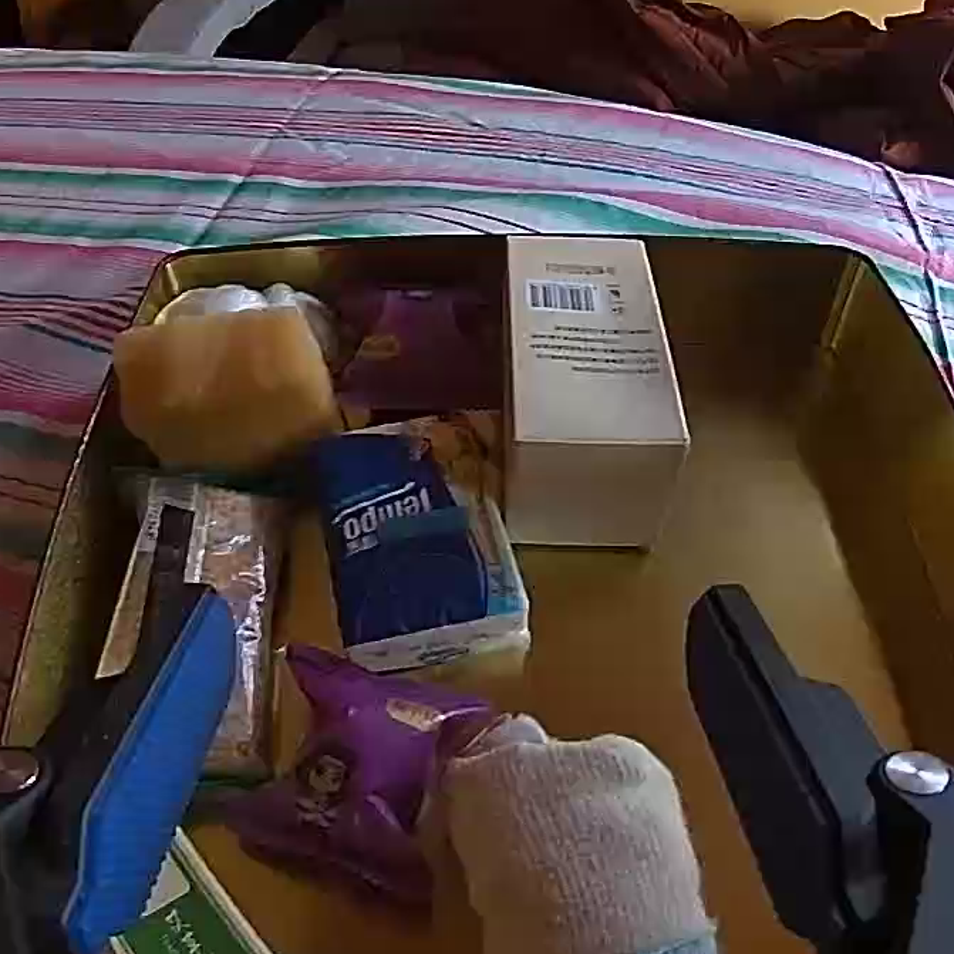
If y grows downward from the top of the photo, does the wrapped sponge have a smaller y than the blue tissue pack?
Yes.
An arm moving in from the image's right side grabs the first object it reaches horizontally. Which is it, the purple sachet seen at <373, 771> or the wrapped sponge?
The purple sachet.
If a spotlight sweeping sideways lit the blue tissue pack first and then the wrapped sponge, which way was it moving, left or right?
Left.
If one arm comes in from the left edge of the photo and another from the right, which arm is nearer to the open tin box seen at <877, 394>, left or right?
Right.
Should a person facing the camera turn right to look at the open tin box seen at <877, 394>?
No.
